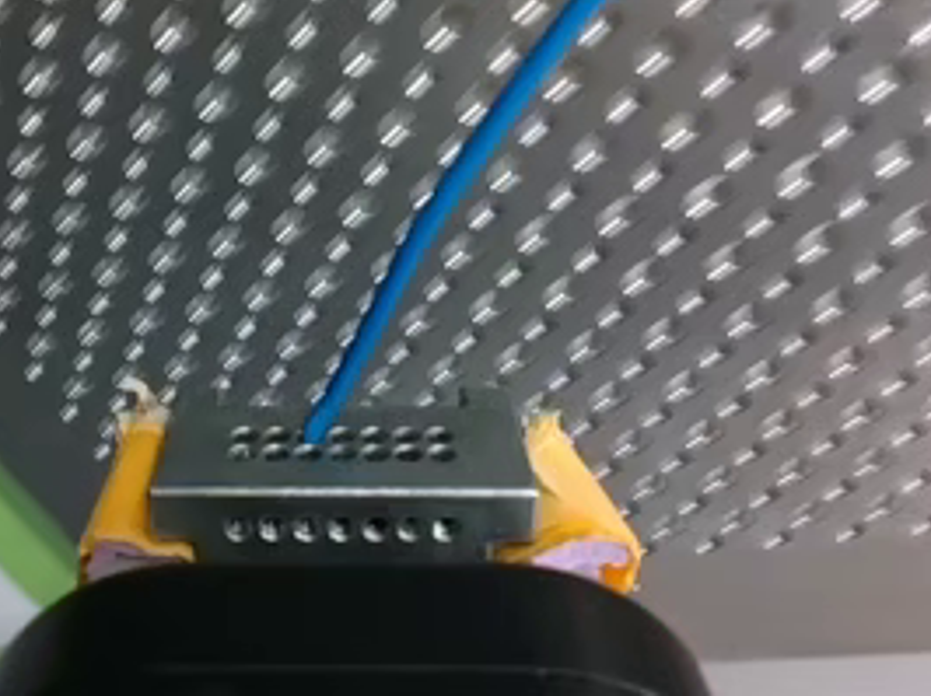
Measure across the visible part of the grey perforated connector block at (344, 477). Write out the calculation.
True size ≈ 4.0 cm
Endpoints: (155, 477), (530, 477)
Apparent size = 530 - 155 = 375 px
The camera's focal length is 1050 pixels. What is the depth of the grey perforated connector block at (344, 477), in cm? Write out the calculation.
Depth = focal length * true size / apparent size = 1050 * 4.0 / 375 = 11.2 cm
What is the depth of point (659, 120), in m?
0.235
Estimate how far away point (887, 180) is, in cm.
23.3
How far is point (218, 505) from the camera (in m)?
0.110
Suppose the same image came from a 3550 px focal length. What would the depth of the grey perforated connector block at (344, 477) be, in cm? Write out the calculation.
Depth = focal length * true size / apparent size = 3550 * 4.0 / 375 = 37.9 cm
